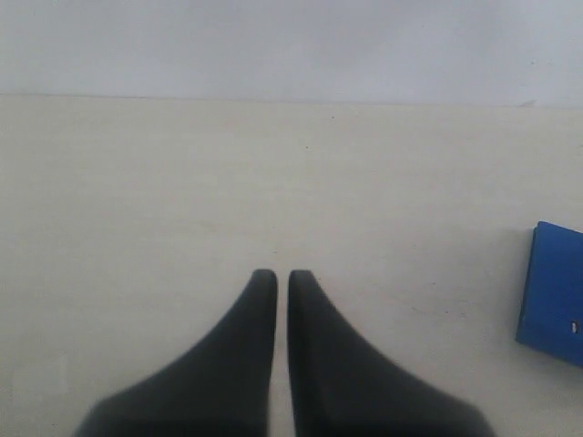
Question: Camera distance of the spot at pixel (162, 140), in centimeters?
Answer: Estimated at 56.7 cm.

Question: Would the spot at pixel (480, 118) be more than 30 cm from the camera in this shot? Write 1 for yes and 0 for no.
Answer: 1

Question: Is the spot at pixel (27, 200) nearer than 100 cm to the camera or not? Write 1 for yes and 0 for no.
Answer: 1

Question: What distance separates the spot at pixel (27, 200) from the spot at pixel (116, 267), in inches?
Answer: Approximately 6.0 in.

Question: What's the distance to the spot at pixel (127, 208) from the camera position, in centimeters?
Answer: Somewhere near 45.2 cm.

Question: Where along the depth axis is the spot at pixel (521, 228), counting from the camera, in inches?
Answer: The camera is 17.4 in from the spot at pixel (521, 228).

